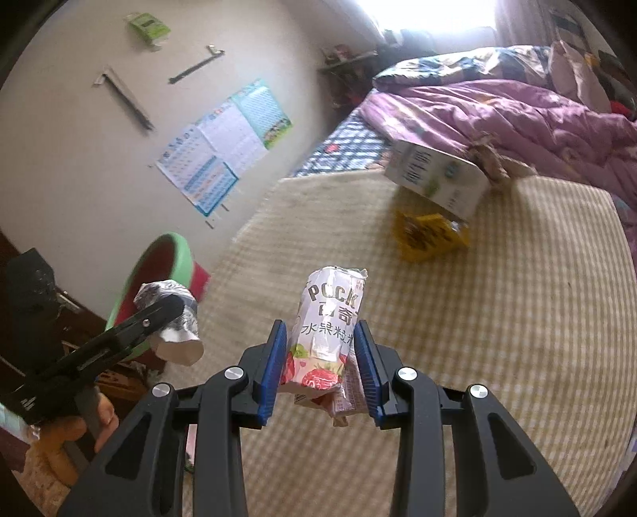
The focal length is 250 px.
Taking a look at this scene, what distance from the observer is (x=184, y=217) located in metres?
1.433

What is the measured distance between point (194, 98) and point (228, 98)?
0.293m

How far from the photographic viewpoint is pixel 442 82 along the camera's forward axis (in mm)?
1006

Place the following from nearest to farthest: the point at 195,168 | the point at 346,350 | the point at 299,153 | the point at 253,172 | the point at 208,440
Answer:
the point at 208,440 → the point at 346,350 → the point at 195,168 → the point at 253,172 → the point at 299,153

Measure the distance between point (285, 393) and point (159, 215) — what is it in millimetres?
1535

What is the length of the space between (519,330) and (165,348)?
281mm

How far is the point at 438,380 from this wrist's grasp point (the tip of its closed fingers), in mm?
102

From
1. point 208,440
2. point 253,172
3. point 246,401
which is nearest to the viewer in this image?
point 208,440

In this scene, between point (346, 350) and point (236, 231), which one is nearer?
point (346, 350)

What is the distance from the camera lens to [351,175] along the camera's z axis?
33.8 centimetres

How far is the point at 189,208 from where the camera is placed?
1449 mm

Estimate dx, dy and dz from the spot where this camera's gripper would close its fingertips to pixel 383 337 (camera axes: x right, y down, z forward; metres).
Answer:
(0.052, 0.021, 0.063)

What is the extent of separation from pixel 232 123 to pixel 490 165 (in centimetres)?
185.4

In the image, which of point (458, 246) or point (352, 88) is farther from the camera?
point (352, 88)

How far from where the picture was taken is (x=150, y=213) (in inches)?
48.76

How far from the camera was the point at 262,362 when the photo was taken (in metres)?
0.083

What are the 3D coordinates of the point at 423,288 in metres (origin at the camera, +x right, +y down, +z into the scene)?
(0.092, 0.018, 0.201)

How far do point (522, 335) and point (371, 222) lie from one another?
0.197m

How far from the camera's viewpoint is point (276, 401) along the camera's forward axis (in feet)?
0.647

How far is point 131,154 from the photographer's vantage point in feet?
3.389

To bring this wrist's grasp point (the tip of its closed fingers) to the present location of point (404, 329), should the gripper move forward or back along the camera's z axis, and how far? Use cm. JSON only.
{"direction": "forward", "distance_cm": 5.9}

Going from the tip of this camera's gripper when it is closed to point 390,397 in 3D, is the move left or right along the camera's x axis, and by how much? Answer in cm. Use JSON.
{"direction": "right", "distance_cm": 2.2}

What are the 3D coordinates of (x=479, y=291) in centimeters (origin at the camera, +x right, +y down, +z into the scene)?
(13.5, 2.0, 17.4)

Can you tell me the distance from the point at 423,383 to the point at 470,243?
182 mm

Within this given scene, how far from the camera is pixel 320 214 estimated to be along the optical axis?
12.55 inches

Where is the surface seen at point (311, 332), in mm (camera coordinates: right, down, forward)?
(-3, 28, 106)

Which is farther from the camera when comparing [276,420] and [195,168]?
[195,168]
